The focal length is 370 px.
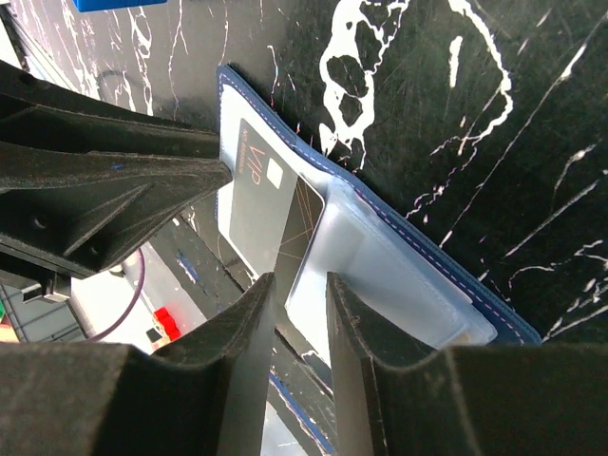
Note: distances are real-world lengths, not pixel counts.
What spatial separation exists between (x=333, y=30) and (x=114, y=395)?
0.112 meters

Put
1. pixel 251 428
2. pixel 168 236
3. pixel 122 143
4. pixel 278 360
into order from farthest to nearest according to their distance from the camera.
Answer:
pixel 168 236
pixel 278 360
pixel 122 143
pixel 251 428

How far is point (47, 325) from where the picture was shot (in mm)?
2222

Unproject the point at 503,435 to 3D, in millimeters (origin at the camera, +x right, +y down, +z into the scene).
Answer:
(16, 16, 29)

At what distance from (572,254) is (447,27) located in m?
0.061

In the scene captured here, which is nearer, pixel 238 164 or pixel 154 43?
pixel 238 164

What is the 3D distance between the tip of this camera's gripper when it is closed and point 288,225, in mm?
26

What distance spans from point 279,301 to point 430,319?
0.096 m

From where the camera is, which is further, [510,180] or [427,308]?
[427,308]

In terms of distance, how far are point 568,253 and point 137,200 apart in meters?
0.161

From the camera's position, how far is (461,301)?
0.367 ft

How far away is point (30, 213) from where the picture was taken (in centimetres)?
15.0

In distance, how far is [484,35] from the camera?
0.081 metres

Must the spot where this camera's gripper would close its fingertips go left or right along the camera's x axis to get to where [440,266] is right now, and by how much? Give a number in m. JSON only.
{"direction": "right", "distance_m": 0.044}

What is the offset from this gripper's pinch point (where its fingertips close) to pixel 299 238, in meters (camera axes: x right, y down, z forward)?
(-0.001, -0.017, 0.010)

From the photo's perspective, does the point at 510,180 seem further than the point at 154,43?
No

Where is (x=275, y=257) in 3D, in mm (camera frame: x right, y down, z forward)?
(-14, 13, 183)

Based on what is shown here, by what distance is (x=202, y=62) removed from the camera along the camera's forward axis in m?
0.176

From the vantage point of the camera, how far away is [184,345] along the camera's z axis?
77 mm

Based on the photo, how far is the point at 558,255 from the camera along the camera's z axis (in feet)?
0.294

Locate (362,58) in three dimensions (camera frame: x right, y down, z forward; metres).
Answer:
(0.017, -0.050, 0.108)

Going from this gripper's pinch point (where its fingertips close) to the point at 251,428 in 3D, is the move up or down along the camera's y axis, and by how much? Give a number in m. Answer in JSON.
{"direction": "down", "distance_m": 0.025}

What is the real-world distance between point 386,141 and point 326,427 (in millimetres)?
234

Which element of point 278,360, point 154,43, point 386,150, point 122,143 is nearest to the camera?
point 386,150

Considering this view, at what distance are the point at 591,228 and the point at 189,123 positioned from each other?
197 millimetres

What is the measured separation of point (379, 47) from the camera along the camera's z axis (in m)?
0.102

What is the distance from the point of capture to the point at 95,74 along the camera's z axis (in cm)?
32.0
